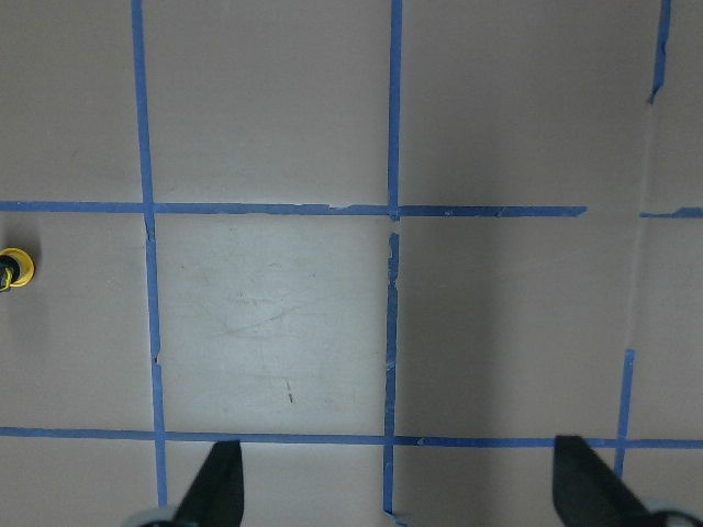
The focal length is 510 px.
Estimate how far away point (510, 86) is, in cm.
47.6
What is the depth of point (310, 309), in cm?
51.4
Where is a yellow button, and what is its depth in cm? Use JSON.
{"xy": [17, 270], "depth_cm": 49.3}
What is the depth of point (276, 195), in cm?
49.6
